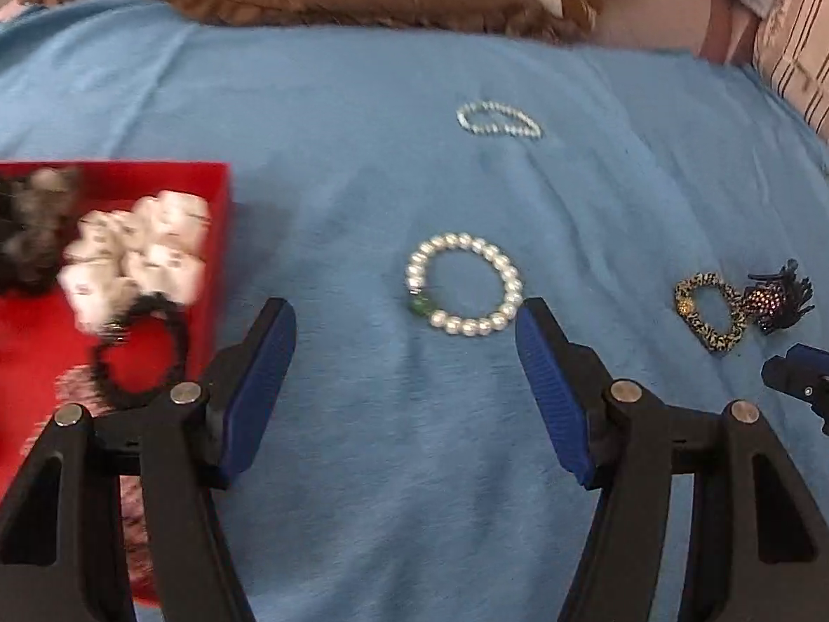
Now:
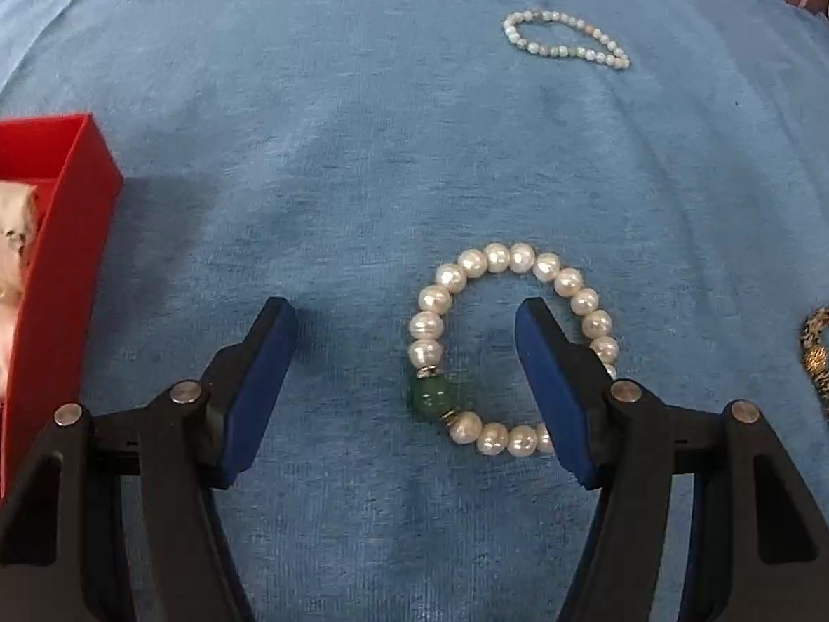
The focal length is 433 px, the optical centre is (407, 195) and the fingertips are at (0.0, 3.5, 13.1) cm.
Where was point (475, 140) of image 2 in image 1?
[441, 183]
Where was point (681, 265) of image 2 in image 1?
[570, 249]
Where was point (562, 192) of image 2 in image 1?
[492, 210]
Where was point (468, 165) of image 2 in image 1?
[436, 196]
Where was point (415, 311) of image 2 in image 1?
[409, 263]
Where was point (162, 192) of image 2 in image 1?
[260, 210]
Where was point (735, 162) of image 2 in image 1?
[618, 190]
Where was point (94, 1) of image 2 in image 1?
[175, 87]
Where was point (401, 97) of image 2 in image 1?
[395, 160]
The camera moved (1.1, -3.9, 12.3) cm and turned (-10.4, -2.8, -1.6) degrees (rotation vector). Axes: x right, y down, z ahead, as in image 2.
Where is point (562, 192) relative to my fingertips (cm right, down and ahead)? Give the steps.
Match in image 1: (492, 210)
Lens distortion: small
With the camera's turn undone = (492, 210) rotated by (10.4, 2.8, 1.6) degrees = (516, 133)
Disparity in y = 133 - 192 = -59 px
Pixels from centre = 133 - 195 = -62 px
Depth = (focal length * move down - pixels from centre * move ahead) / disparity = (433 * (-3.9) - (-62) * 12.3) / (-59) = (-1688.7 - (-762.6)) / (-59) = -926.1 / (-59) = 15.7 cm
Right of the camera: about 5.9 cm
Down from the camera: about -0.1 cm
Offset = (right, down, depth) - fingertips = (5.9, -0.1, 15.7) - (0.0, 3.5, 13.1) = (5.9, -3.6, 2.6) cm
Between the fingers? no
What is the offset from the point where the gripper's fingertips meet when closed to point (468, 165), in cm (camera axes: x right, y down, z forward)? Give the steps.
Match in image 1: (436, 196)
Lens distortion: small
With the camera's turn undone = (436, 196) rotated by (10.4, 2.8, 1.6) degrees = (459, 118)
Disparity in y = 118 - 165 = -47 px
Pixels from centre = 118 - 195 = -77 px
Depth = (focal length * move down - pixels from centre * move ahead) / disparity = (433 * (-3.9) - (-77) * 12.3) / (-47) = (-1688.7 - (-947.1)) / (-47) = -741.6 / (-47) = 15.8 cm
Right of the camera = (x - centre x) * depth / focal length = (468 - 407) * 15.8 / 433 = 2.2 cm
Down from the camera = (y - centre y) * depth / focal length = (165 - 195) * 15.8 / 433 = -1.1 cm
Offset = (right, down, depth) - fingertips = (2.2, -1.1, 15.8) - (0.0, 3.5, 13.1) = (2.2, -4.6, 2.7) cm
Between the fingers? no
